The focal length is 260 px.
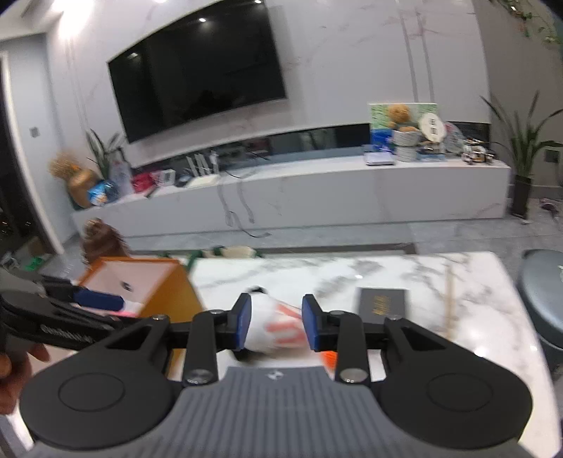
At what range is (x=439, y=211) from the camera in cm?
120.0

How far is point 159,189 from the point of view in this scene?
1.720 meters

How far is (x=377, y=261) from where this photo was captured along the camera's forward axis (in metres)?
0.462

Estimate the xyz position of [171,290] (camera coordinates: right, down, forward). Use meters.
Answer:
(-0.150, 0.075, 0.349)

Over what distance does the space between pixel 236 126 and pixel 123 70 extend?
953 mm

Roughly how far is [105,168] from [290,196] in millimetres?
1547

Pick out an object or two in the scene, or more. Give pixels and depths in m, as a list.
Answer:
- plush (278,328): 0.307 m

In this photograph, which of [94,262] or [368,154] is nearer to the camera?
[94,262]

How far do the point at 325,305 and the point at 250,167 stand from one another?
4.325 feet

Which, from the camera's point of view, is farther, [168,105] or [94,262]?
[168,105]

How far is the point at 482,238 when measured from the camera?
101.4 cm

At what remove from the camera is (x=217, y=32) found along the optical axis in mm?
1109

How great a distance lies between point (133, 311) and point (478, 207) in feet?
5.108

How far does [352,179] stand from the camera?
1253 millimetres

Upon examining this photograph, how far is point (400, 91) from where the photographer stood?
1.160 metres

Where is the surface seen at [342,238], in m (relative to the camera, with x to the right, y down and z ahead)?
(0.330, 0.005, 1.298)

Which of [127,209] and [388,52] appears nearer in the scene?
[388,52]

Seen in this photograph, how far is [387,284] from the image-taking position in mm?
406
